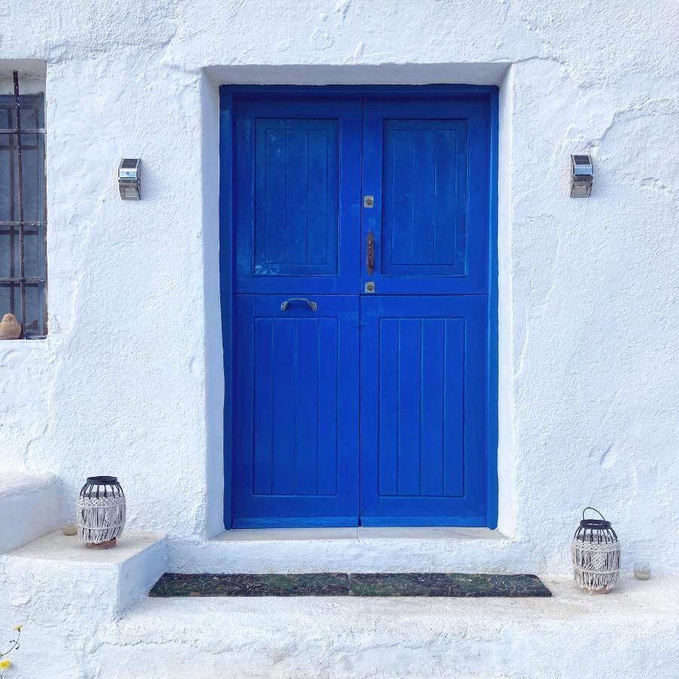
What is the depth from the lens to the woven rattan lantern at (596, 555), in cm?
295.5
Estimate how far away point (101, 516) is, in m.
2.975
